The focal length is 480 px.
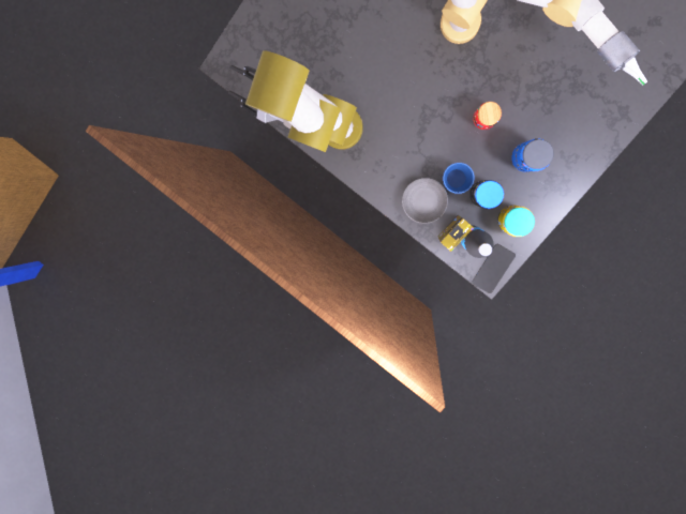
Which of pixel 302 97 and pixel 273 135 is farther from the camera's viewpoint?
pixel 273 135

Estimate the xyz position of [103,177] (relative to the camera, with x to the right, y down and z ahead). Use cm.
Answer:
(-119.6, -39.9, 243.1)

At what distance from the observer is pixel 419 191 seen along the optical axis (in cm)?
151.6

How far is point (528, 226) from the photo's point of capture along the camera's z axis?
4.540ft

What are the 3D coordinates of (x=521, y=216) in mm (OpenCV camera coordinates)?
(512, -116, 1383)

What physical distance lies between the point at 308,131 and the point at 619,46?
72.4 cm

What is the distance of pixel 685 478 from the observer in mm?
2236

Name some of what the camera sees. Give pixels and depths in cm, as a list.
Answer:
- jar (516, 221): 138.7 cm
- cup (459, 178): 149.3 cm
- bottle (478, 243): 127.1 cm

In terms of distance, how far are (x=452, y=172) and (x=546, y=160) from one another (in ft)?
0.920

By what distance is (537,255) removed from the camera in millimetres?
2186

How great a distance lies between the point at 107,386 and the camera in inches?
102.44

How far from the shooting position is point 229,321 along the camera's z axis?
2.448 m

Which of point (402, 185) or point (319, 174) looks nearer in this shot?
point (402, 185)

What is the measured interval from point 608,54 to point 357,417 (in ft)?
6.277

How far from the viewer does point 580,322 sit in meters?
2.202

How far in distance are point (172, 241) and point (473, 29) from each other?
170.9 cm

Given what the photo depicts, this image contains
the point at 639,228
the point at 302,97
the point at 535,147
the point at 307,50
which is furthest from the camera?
the point at 639,228

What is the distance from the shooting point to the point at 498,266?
151.1cm
